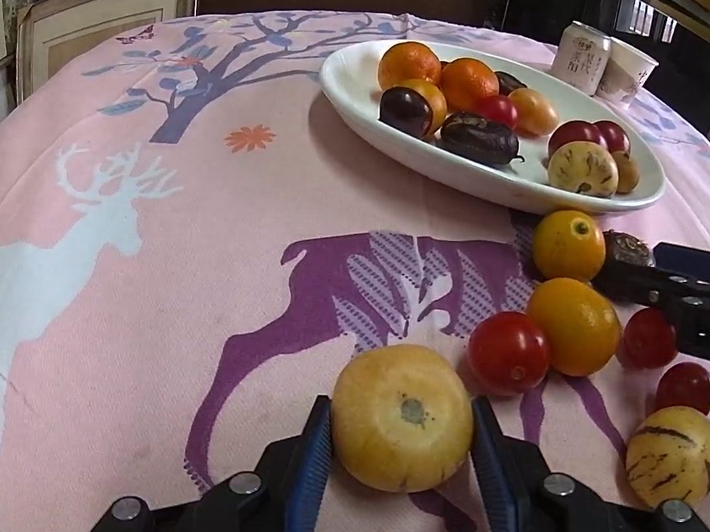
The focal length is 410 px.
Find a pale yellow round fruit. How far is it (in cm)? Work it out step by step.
Location: (401, 411)
Edges: (331, 418), (472, 418)
Apparent size = 472 - 331 = 141 px
Real size ~ 3.8 cm
Depth = focal length * real size / apparent size = 410 * 3.8 / 141 = 11.0 cm
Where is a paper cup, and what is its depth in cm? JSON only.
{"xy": [628, 70], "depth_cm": 37.9}
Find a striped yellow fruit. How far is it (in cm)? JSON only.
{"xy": [675, 452], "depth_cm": 10.7}
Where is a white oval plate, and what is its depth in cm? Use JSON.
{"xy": [350, 70], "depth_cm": 25.9}
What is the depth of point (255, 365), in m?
0.134
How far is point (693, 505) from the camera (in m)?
0.103
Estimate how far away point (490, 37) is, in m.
0.496
